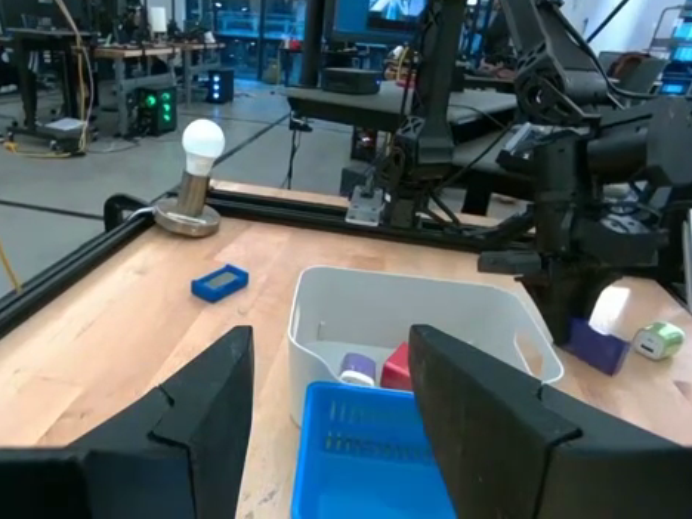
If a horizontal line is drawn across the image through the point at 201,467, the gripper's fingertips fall above it.
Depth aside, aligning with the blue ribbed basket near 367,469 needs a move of 47 mm right and 199 mm down.
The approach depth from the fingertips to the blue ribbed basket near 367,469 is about 169 mm.
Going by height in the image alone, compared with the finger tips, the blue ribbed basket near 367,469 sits lower.
